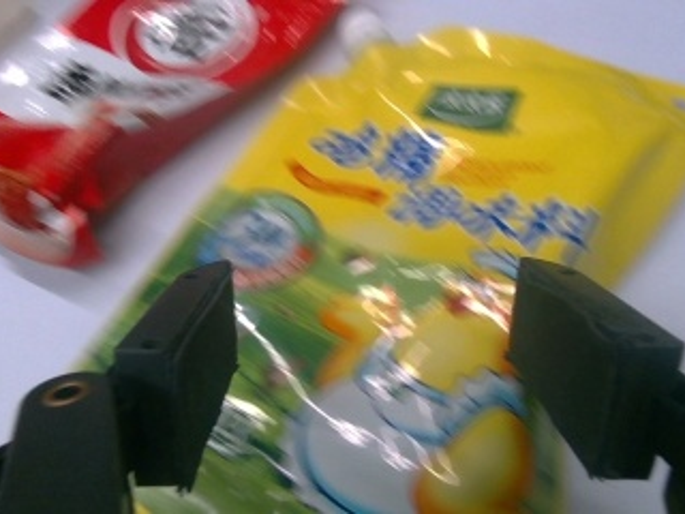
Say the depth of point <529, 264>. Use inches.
Roughly 3.6 inches
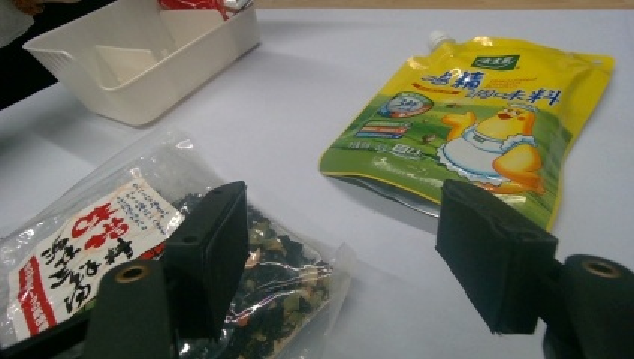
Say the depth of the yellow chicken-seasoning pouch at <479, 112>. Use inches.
Roughly 8.5 inches
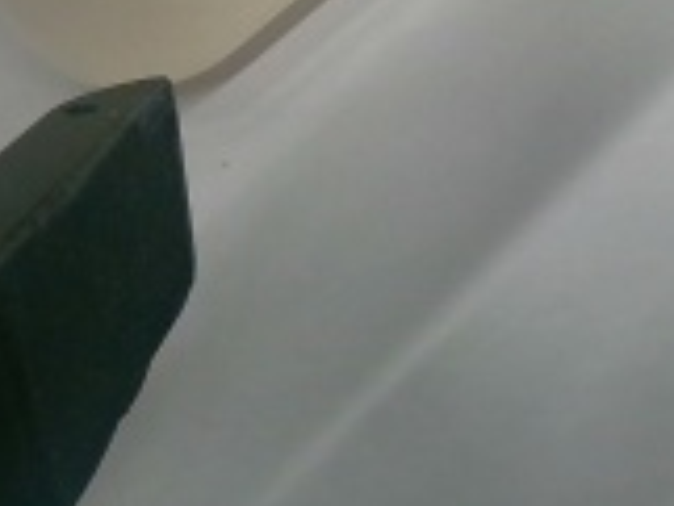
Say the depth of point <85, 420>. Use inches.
Roughly 3.4 inches
